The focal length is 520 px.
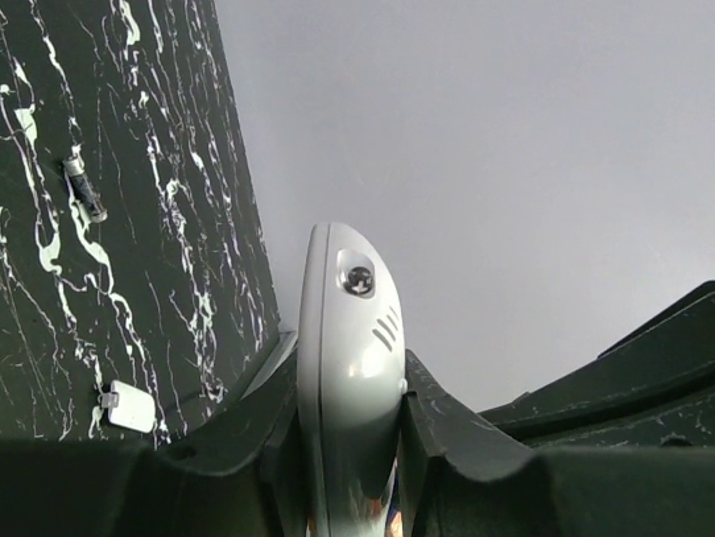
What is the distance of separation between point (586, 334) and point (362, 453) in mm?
795

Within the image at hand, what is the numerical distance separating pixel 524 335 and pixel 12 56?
0.721m

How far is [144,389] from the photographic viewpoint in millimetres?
370

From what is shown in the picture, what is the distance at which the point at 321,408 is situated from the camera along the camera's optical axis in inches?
3.34

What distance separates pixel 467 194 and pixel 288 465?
72.8cm

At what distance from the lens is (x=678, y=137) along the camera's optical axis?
719mm

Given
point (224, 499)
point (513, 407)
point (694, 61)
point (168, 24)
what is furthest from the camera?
point (694, 61)

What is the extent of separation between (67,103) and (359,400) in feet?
1.111

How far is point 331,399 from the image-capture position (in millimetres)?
84

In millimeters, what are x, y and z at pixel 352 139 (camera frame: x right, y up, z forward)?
(-7, 188, 760)

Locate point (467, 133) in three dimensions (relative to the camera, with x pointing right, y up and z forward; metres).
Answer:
(0.158, 0.193, 0.746)

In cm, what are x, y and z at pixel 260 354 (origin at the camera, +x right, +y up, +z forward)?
(-12.3, -10.9, 64.8)

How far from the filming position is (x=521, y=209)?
0.761 metres

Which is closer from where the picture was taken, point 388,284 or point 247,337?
point 388,284

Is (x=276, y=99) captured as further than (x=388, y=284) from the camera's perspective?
Yes

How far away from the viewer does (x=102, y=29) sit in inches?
15.51

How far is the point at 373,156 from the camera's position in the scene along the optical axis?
0.764m

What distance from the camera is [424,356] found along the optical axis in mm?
824

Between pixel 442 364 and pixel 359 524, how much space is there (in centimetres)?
74.7

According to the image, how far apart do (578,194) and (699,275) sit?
0.225 m

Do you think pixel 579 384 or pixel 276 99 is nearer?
pixel 579 384

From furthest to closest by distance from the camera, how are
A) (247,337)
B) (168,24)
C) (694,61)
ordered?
(694,61) > (247,337) > (168,24)

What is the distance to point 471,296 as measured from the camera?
2.615 ft
